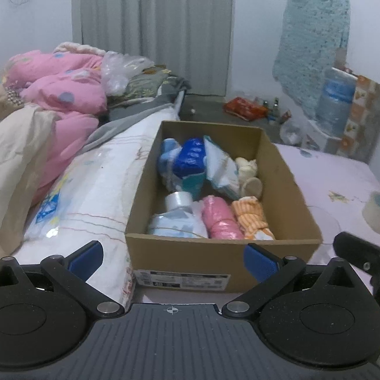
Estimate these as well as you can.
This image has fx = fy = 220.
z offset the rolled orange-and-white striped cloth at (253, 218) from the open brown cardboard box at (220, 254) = 120 mm
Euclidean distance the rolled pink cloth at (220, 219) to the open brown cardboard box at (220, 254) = 115 mm
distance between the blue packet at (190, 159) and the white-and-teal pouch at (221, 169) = 58 mm
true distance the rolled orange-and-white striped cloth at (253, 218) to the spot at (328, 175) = 352 mm
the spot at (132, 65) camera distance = 733 mm
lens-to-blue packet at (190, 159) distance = 370 mm
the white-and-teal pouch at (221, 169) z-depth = 384 mm
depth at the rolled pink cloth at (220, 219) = 322 mm
